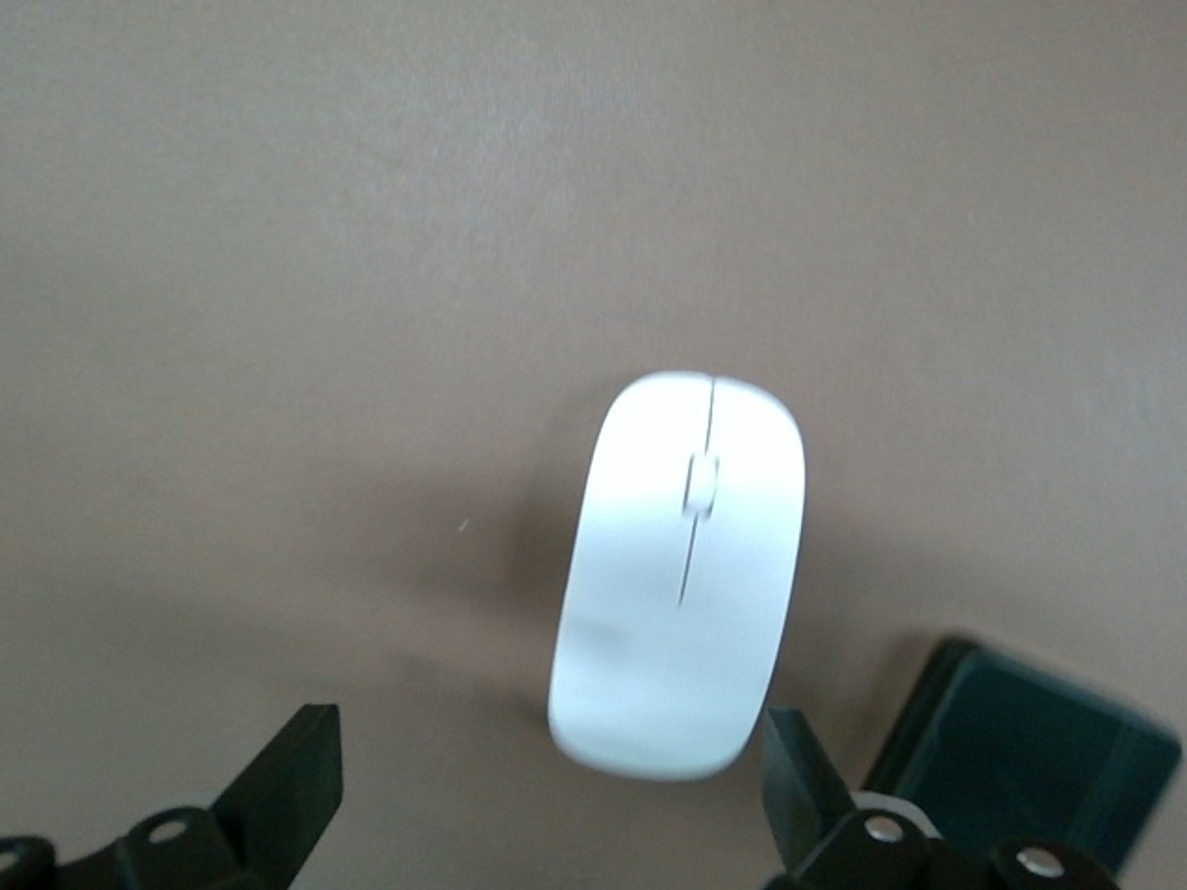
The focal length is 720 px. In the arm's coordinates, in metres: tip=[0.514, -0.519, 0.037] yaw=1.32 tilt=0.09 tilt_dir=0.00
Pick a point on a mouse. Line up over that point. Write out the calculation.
Mouse: pixel (683, 577)
Spot straight below the gripper: (557, 677)
Offset right in the picture ≈ 0.032 m
Offset up in the picture ≈ 0.028 m
Picture right, in the arm's axes = (cos(yaw), sin(yaw)) = (cos(1.32), sin(1.32)) = (0.248, 0.969)
Picture up, in the arm's axes = (-sin(yaw), cos(yaw)) = (-0.969, 0.248)
Move = offset right · picture right + offset up · picture up = 0.032 · (0.248, 0.969) + 0.028 · (-0.969, 0.248) = (-0.019, 0.038) m
New position = tip + move = (0.514, -0.519) + (-0.019, 0.038) = (0.495, -0.481) m
Length of the move = √((-0.019)² + 0.038²) = 0.042 m
Lined up to begin with (within 0.02 m)? 0.042 ≥ 0.02, so no
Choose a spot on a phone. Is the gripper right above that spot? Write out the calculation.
Phone: pixel (1019, 761)
Spot straight below the gripper: (557, 677)
Offset right in the picture ≈ 0.128 m
Offset up in the picture ≈ -0.033 m
Picture right, in the arm's axes = (cos(yaw), sin(yaw)) = (cos(1.32), sin(1.32)) = (0.248, 0.969)
Picture up, in the arm's axes = (-sin(yaw), cos(yaw)) = (-0.969, 0.248)
Move = offset right · picture right + offset up · picture up = 0.128 · (0.248, 0.969) + (-0.033) · (-0.969, 0.248) = (0.064, 0.116) m
New position = tip + move = (0.514, -0.519) + (0.064, 0.116) = (0.578, -0.403) m
Length of the move = √(0.064² + 0.116²) = 0.132 m
Lined up (within 0.02 m)? 0.132 ≥ 0.02, so no
